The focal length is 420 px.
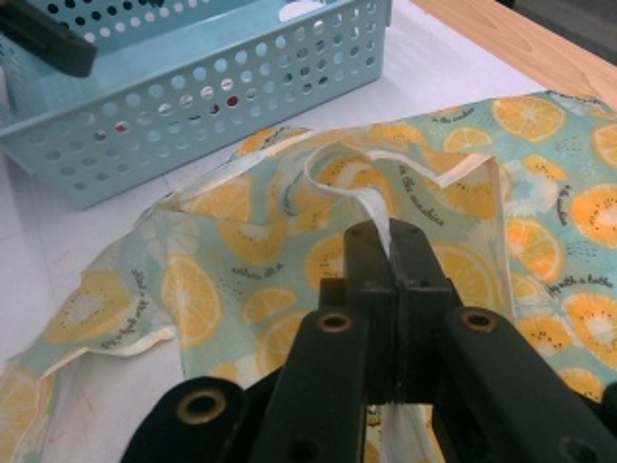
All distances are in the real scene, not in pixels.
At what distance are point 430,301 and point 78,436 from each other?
225mm

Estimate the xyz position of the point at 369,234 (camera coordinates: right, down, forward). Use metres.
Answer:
(0.017, 0.001, 0.114)

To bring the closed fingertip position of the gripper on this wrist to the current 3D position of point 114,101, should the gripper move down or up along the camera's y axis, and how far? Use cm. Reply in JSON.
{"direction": "up", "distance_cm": 8.5}

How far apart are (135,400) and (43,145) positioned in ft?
0.525

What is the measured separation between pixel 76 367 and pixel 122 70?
286mm

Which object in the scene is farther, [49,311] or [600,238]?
[49,311]

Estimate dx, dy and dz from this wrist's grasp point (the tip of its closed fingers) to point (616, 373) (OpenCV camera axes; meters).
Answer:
(0.137, 0.065, 0.087)

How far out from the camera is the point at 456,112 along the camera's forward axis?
30.0cm

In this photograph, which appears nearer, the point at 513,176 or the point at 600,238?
the point at 600,238

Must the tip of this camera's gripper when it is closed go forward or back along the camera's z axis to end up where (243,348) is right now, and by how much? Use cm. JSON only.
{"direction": "forward", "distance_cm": 11.4}

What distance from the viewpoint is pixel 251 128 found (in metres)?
0.331

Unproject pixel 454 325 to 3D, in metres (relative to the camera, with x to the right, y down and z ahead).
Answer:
(0.025, 0.016, 0.069)

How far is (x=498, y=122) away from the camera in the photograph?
29.3cm

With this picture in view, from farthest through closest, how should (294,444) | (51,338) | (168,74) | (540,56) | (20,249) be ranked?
(540,56) > (20,249) > (168,74) > (51,338) > (294,444)

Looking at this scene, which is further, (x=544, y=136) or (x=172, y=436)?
(x=544, y=136)

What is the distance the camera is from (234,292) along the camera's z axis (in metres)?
0.223

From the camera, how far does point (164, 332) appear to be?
9.66 inches

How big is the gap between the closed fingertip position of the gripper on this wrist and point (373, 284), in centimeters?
3.1

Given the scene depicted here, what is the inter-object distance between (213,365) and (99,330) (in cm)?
6.6

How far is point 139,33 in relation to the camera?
430mm

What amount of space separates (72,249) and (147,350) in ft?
0.334

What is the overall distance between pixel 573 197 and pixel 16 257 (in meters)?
0.373

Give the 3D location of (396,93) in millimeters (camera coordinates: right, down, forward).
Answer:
(74, -116, 347)

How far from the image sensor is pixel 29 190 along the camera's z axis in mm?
337

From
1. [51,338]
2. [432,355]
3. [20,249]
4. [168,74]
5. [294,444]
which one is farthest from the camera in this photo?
[20,249]

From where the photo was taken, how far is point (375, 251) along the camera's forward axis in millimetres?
96

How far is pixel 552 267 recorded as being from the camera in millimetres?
236
